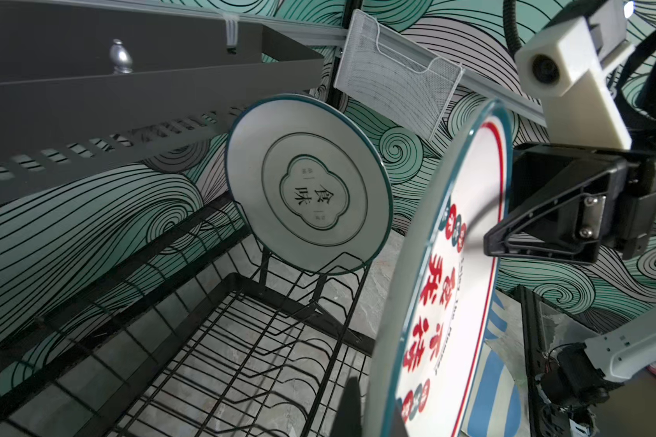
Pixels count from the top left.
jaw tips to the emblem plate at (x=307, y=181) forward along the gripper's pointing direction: 230 mm
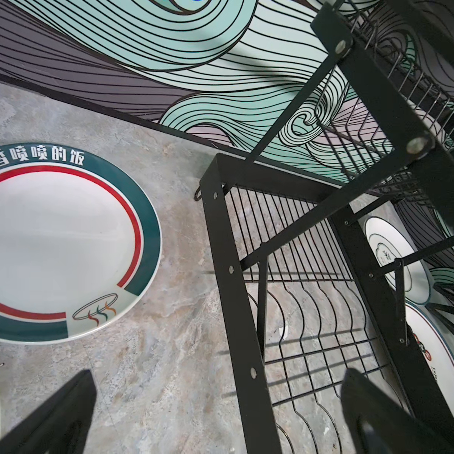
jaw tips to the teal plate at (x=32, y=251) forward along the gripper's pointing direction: 142 mm
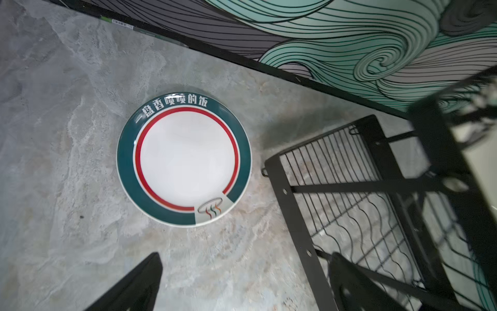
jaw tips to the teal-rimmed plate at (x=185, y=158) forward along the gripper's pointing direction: 196 mm
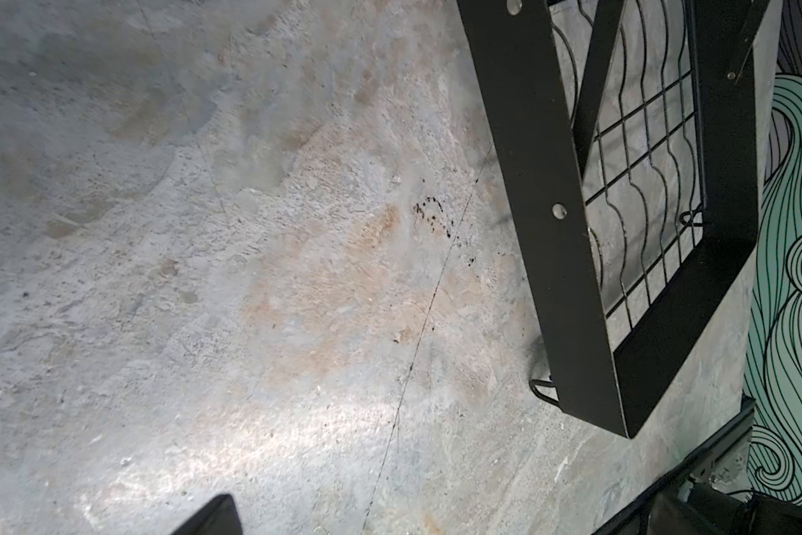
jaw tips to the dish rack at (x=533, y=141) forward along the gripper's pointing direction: 160 mm
